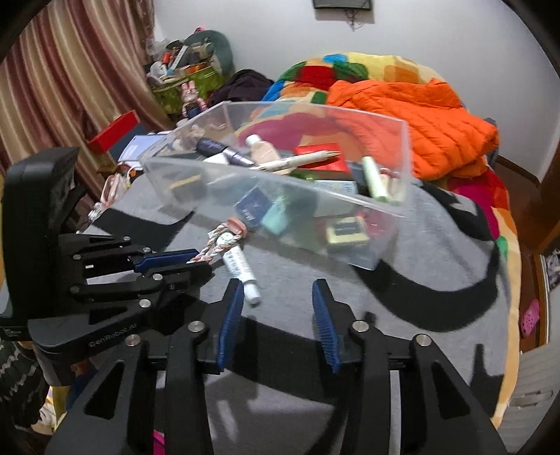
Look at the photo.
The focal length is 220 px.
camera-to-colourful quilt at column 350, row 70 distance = 614 millimeters
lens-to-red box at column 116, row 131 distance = 788 millimeters
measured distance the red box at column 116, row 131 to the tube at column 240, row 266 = 1137 millimeters
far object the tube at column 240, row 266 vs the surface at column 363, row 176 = the surface at column 363, row 176
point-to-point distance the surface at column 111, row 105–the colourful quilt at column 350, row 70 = 1694 millimeters
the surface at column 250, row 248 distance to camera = 192 millimeters
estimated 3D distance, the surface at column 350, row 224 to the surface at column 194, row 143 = 231 millimeters
